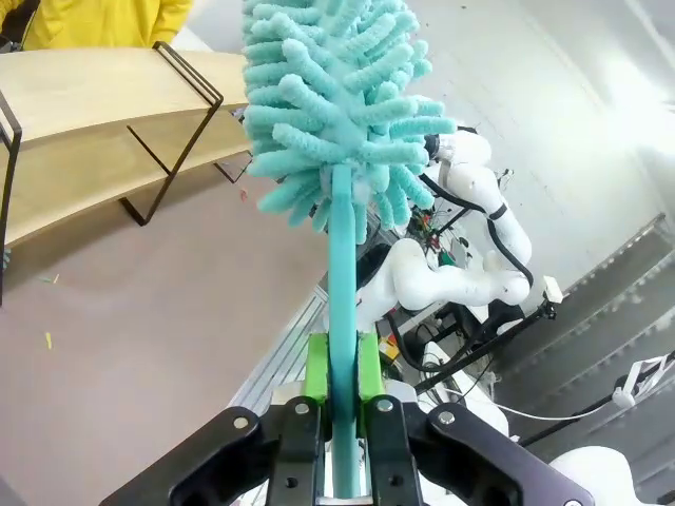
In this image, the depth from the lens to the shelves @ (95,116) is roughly 401 mm.
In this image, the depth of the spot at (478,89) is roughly 3168 mm.
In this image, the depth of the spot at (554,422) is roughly 2594 mm.
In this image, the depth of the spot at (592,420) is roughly 2292 mm.
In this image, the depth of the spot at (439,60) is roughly 3150 mm.
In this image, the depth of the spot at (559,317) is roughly 3528 mm.
